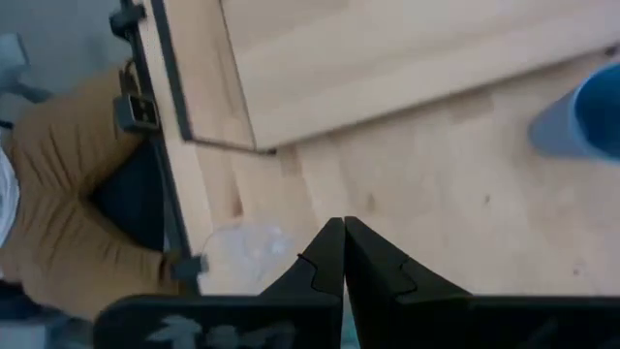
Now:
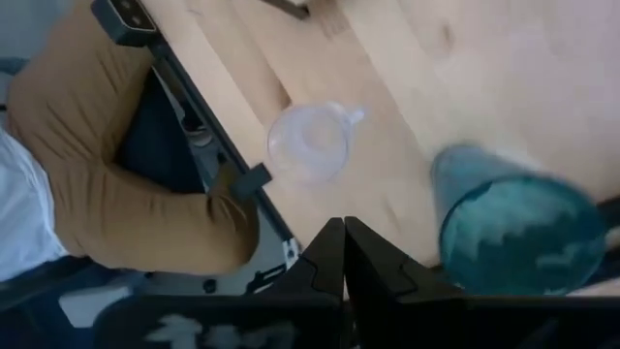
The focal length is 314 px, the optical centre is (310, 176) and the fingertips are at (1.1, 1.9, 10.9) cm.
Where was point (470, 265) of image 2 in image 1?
out of view
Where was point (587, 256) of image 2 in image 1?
out of view
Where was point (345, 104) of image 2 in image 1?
[282, 230]
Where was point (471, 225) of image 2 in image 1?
out of view
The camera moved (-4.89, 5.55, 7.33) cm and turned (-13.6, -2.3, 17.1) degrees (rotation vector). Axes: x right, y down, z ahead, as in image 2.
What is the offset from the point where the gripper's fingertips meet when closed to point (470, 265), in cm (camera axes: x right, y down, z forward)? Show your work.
Same point in image 1: out of view, so can't triangulate
Estimated depth: about 20.6 cm
Right of the camera = (x - centre x) * depth / focal length = (470 - 310) * 20.6 / 314 = 10.5 cm
Down from the camera = (y - centre y) * depth / focal length = (265 - 176) * 20.6 / 314 = 5.8 cm
Offset = (right, down, depth) - fingertips = (10.5, 5.8, 20.6) - (1.1, 1.9, 10.9) = (9.4, 3.9, 9.7) cm
Between the fingers? no
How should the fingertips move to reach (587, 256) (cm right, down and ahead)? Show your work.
Same point in image 1: out of view, so can't triangulate
Estimated depth: about 18.4 cm
Right of the camera: about 16.4 cm
Down from the camera: about 4.7 cm
Offset = (right, down, depth) - fingertips = (16.4, 4.7, 18.4) - (1.1, 1.9, 10.9) = (15.3, 2.8, 7.5) cm
Between the fingers? no
